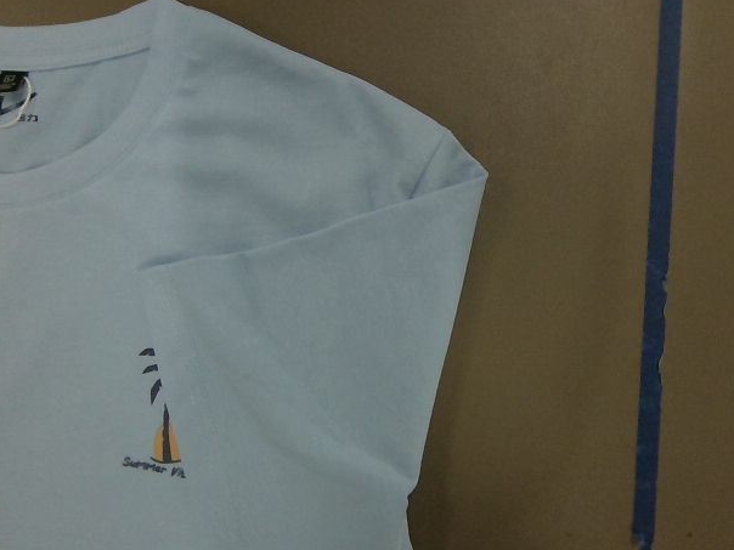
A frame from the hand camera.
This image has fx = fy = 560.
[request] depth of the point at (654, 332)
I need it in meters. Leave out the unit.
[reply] 0.26
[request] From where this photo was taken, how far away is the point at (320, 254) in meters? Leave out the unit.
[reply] 0.28
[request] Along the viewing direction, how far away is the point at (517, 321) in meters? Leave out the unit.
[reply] 0.27
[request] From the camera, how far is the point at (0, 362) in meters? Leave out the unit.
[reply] 0.30
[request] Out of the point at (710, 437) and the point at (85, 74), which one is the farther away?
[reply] point at (85, 74)
